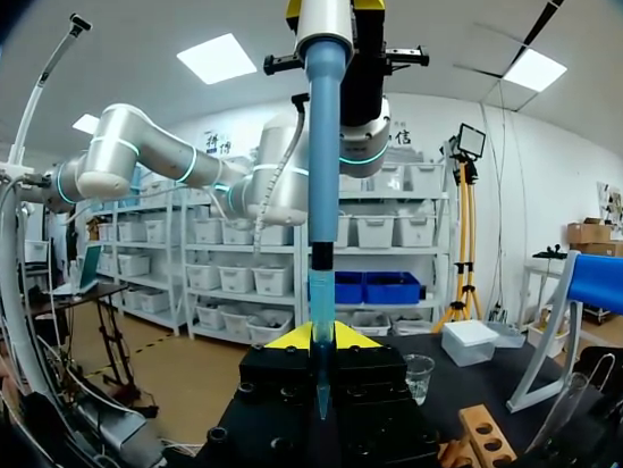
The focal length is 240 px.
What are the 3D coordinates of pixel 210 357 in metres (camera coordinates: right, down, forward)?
(-0.879, 1.045, 1.726)

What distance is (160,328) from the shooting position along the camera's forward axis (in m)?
2.17

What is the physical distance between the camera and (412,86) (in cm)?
204.4

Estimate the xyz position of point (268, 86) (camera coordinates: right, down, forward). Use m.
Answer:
(-0.490, -1.599, 2.233)

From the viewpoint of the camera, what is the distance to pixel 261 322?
1.94 metres

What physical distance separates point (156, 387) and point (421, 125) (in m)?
3.32

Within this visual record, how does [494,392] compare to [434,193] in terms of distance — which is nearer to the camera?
[494,392]

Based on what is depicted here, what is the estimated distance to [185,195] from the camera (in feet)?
6.88

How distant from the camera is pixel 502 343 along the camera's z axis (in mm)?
378

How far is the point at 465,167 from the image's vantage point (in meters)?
1.55

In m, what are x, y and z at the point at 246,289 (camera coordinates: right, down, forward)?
(-0.562, 0.472, 1.984)

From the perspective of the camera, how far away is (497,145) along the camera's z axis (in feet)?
6.47

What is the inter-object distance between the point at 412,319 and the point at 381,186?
1.26m

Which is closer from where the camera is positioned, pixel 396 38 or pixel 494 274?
pixel 396 38

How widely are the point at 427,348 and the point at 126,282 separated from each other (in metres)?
3.52

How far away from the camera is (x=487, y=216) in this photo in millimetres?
1996

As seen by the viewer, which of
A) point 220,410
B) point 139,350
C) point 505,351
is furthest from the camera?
point 139,350

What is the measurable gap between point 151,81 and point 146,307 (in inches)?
100.76

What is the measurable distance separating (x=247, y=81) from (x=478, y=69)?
2.35m

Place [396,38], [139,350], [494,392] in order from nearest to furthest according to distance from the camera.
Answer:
[494,392] < [396,38] < [139,350]

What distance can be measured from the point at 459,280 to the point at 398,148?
4.650 feet

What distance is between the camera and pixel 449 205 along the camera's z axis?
5.283ft

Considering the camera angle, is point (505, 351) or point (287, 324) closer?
point (505, 351)
